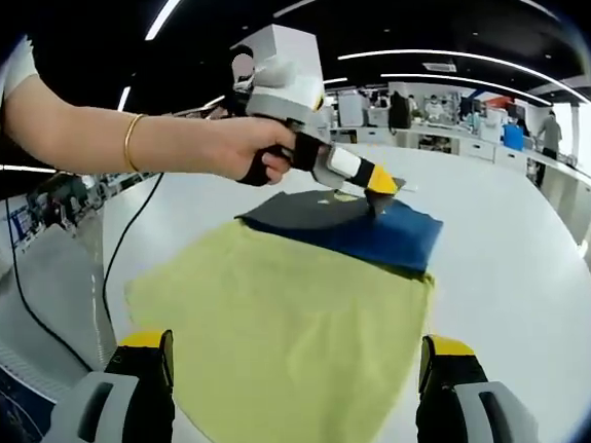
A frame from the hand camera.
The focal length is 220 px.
Input: Tell me whether point <316, 249> is closer to the camera than point <184, 373>. (Y/N)
Output: N
Input: By what amount is point <379, 261> deeper than point <312, 321> (cm)?
Output: 5.9
Input: I need the actual distance from point <191, 394> to point <312, 321>, not the on-screen one. In cm, please.
Output: 12.9
Input: How much is the distance from point <183, 371> to point <379, 261> (cm)?
Output: 24.1
Input: how far away is point <183, 371> from the camera in this shot
In cm, please.
Output: 14.0
Input: How far is point <223, 382> from where the picture was taken (cm)?
Output: 13.3
